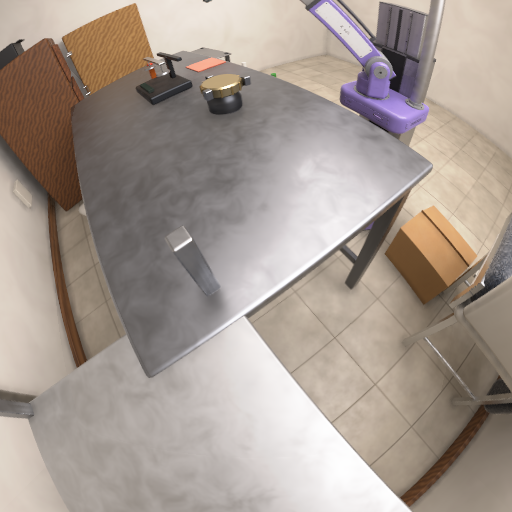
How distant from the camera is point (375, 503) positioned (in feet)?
0.742

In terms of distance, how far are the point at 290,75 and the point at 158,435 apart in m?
3.300

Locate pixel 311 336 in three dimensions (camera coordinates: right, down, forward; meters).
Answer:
(0.257, 0.372, 1.130)

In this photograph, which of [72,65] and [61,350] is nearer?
[61,350]

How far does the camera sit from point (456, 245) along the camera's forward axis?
0.964 metres

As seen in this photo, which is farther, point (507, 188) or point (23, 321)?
point (507, 188)

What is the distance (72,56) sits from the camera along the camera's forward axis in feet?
4.120

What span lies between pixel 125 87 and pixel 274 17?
240.8 cm

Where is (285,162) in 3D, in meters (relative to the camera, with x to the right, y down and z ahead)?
(0.067, -0.213, 0.557)

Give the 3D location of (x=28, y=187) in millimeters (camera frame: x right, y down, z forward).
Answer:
(-1863, -561, 1466)

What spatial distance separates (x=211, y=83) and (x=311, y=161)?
402mm

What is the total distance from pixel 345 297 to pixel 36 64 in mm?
2301

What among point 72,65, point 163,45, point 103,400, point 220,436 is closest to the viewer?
point 220,436

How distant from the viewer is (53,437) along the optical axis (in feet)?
0.989

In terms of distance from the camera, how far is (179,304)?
0.417m

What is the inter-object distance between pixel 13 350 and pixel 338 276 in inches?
61.58

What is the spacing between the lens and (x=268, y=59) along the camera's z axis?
256.4 centimetres

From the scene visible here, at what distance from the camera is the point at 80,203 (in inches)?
70.18

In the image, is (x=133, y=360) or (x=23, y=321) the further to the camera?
(x=23, y=321)

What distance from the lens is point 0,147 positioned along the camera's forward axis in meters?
1.139

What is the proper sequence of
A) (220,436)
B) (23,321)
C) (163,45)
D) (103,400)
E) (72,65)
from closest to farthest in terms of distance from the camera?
(220,436)
(103,400)
(23,321)
(72,65)
(163,45)

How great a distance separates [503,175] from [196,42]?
328.9 centimetres

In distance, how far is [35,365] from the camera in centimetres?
75.5
